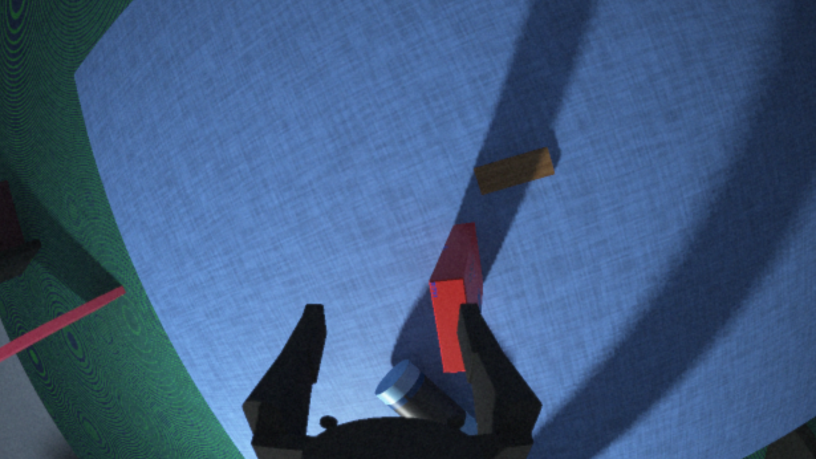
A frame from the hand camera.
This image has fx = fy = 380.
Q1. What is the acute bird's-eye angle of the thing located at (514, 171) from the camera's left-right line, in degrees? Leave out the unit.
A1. 19

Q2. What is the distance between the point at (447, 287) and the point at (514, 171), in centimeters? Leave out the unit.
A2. 14.3

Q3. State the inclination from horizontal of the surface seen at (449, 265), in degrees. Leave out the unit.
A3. 90

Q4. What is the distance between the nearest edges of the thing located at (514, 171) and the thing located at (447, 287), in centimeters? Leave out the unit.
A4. 2.5

